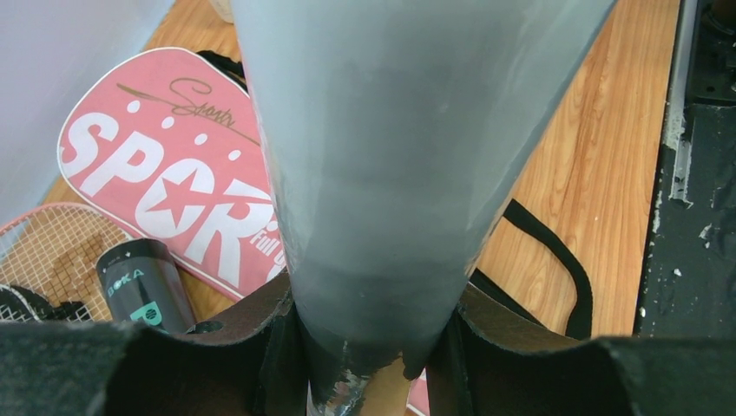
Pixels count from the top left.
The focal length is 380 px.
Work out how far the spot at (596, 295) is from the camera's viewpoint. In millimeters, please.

309 millimeters

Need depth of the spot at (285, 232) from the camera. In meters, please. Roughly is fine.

0.08 meters

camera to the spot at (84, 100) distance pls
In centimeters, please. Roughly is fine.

53 centimeters

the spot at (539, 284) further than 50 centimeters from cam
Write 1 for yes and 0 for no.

0

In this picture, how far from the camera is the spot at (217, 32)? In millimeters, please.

559 millimeters

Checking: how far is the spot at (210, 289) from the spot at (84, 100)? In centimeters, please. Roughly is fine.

36 centimeters

